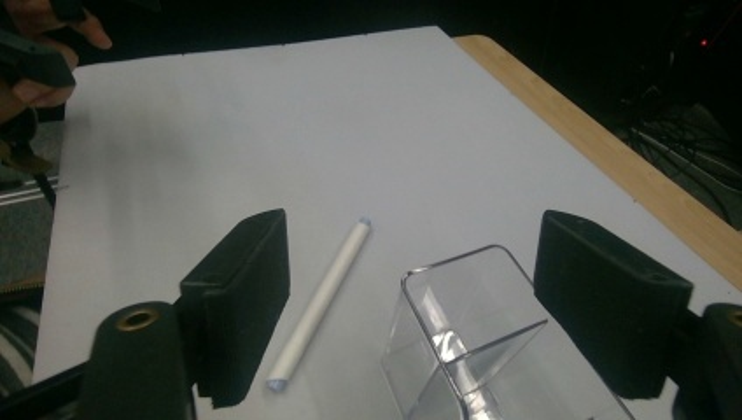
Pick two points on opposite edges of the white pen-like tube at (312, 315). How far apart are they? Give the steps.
Real size ≈ 14.8 cm
Opposite edges: (272, 389), (365, 218)
Size in the image = √((365 − 272)² + (389 − 218)²) = 195 px
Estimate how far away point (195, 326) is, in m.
0.07
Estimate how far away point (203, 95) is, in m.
0.43
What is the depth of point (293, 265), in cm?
29.9
